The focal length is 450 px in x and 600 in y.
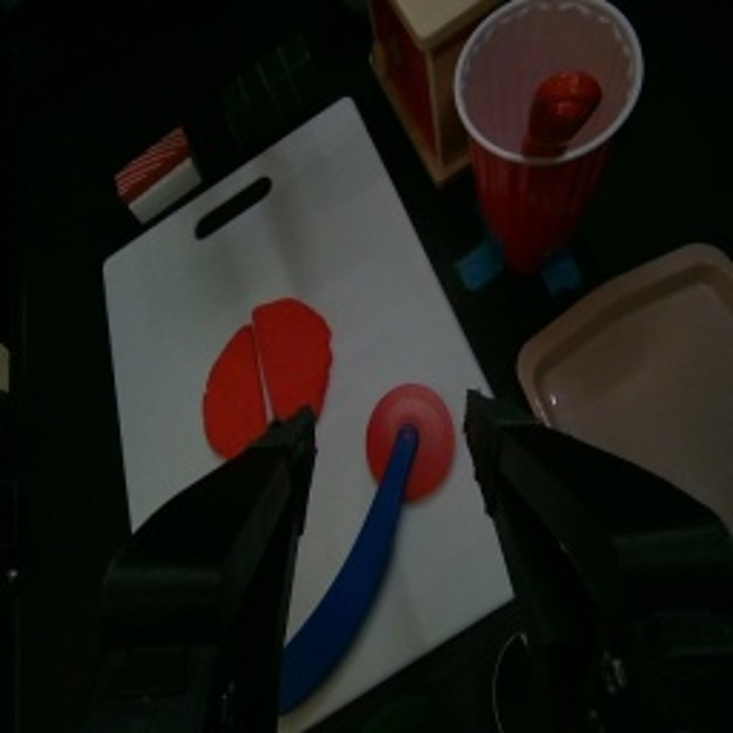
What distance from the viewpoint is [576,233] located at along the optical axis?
13.09 inches

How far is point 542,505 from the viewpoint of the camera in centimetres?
9.6

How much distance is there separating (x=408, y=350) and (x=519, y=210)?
0.106m

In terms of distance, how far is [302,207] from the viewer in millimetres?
403

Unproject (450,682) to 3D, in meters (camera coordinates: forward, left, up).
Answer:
(0.256, -0.047, -0.137)

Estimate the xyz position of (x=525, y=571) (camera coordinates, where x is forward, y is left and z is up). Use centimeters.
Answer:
(11.1, -3.8, -3.8)

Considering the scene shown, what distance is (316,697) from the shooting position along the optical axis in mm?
270

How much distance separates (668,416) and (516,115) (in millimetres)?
179

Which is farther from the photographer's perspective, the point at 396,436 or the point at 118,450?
the point at 118,450

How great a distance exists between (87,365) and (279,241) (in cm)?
19.7

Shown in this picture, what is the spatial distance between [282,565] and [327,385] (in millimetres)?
225

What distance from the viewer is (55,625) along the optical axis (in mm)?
329

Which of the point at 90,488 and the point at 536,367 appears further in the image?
the point at 90,488

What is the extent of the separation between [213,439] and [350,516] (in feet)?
0.389

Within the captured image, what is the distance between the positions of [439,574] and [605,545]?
21.5 cm

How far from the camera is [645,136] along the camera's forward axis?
0.346m

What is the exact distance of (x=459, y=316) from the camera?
331mm

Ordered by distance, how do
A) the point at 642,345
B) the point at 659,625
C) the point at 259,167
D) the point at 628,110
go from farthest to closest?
the point at 259,167, the point at 642,345, the point at 628,110, the point at 659,625

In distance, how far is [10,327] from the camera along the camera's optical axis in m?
0.458

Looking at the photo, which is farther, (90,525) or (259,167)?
(259,167)

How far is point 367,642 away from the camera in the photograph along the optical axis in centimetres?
27.3

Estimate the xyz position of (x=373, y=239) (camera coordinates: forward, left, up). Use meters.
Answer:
(0.371, -0.003, 0.077)

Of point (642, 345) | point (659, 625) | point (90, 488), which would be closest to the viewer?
point (659, 625)
